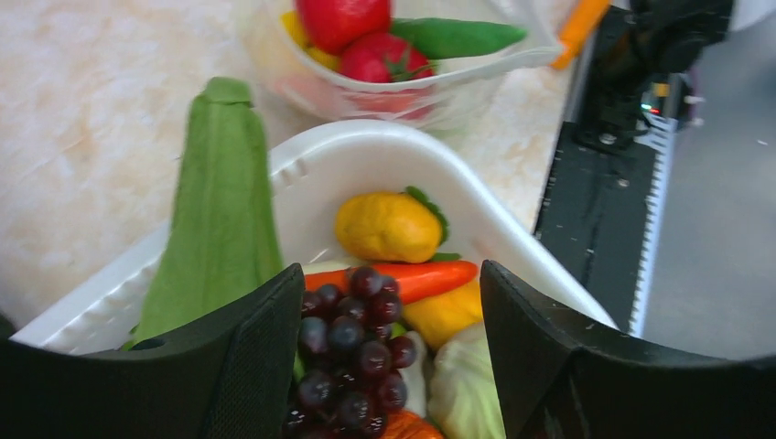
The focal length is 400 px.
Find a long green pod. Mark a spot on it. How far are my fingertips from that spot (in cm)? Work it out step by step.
Where the fingertips would meet: at (394, 271), depth ~ 14.9 cm
Long green pod: at (220, 214), depth ~ 19.1 cm
Ahead = object depth - fingertip depth = 19.1 - 14.9 = 4.2 cm
Right of the fingertips ~ -8.4 cm
Down from the fingertips ~ -2.2 cm
Straight-line distance = sqrt(ahead**2 + right**2 + down**2) = sqrt(4.2**2 + (-8.4)**2 + (-2.2)**2) = 9.6 cm
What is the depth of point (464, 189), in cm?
26.5
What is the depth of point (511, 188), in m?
0.42
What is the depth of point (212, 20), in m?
0.43
